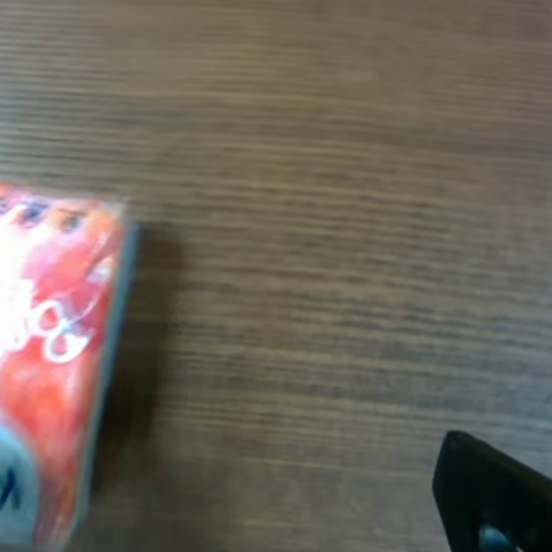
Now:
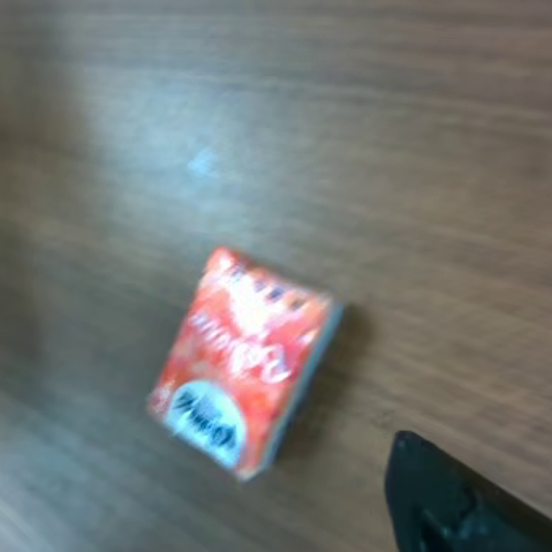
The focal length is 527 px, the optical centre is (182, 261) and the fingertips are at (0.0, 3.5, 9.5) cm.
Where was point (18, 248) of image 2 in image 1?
out of view
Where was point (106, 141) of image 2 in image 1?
out of view
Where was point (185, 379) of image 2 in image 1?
out of view
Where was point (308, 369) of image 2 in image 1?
[113, 324]
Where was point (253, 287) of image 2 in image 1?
out of view
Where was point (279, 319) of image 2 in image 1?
[49, 251]
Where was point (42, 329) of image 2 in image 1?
out of view
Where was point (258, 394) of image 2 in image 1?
[45, 388]
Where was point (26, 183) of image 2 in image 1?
out of view
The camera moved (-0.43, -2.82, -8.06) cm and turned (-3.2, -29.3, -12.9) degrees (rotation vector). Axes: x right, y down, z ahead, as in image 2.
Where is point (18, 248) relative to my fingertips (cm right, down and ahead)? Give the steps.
Same point in image 1: out of view, so can't triangulate
Depth by eye: about 29.4 cm
Right of the camera = (x - centre x) * depth / focal length = (18 - 182) * 29.4 / 527 = -9.1 cm
Down from the camera = (y - centre y) * depth / focal length = (248 - 261) * 29.4 / 527 = -0.7 cm
Offset = (right, down, depth) - fingertips = (-9.1, -0.7, 29.4) - (0.0, 3.5, 9.5) = (-9.1, -4.2, 19.9) cm
If I closed now, would that point be between the fingertips? no
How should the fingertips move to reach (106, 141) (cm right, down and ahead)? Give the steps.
Same point in image 1: out of view, so can't triangulate
Depth by eye: about 27.5 cm
Right of the camera = (x - centre x) * depth / focal length = (106 - 182) * 27.5 / 527 = -4.0 cm
Down from the camera = (y - centre y) * depth / focal length = (141 - 261) * 27.5 / 527 = -6.3 cm
Offset = (right, down, depth) - fingertips = (-4.0, -6.3, 27.5) - (0.0, 3.5, 9.5) = (-4.0, -9.8, 18.0) cm
If I closed now, would that point be between the fingertips? no
